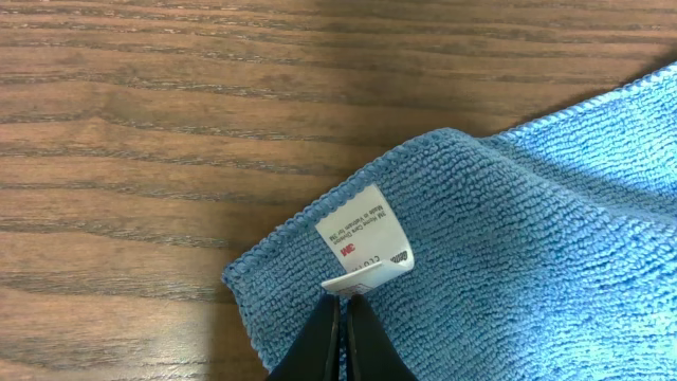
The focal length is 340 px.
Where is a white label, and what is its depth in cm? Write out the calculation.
Location: (361, 231)
Endpoints: (338, 208), (376, 286)
Span in the image = sqrt((376 - 338)^2 + (286 - 208)^2) = 87 px
Actual span: about 2.4 cm
Distance = focal length * actual span / span in the image = 340 * 2.4 / 87 = 9.4 cm
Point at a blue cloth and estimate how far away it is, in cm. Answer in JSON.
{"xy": [534, 297], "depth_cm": 9.6}
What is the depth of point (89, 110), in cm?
9.8
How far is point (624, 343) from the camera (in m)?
0.097
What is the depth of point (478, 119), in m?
0.107
